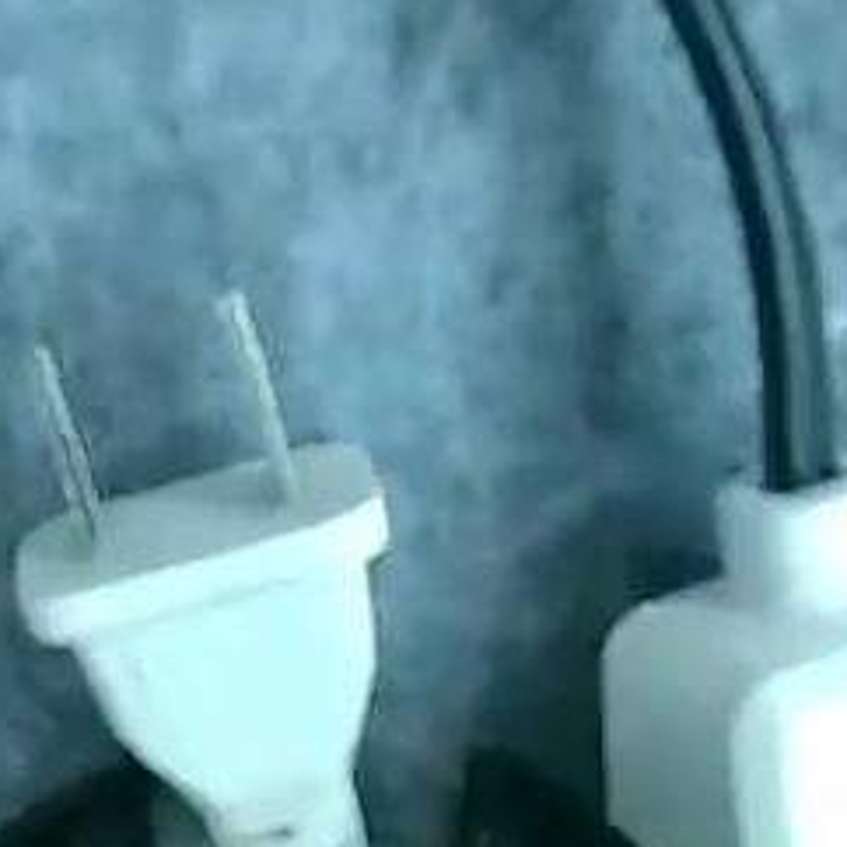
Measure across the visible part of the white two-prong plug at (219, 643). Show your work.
Physical size ~ 2.2 cm
Endpoints: (43, 642), (372, 644)
Apparent size = sqrt((372 - 43)**2 + (644 - 642)**2) = 329 px
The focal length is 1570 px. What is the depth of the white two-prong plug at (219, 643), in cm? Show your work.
Depth = focal length * physical size / apparent size = 1570 * 2.2 / 329 = 10.5 cm
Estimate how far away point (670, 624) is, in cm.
10.8
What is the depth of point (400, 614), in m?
0.113
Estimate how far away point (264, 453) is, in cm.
10.7
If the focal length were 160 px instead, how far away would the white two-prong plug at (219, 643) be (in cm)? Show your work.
Depth = focal length * physical size / apparent size = 160 * 2.2 / 329 = 1.1 cm
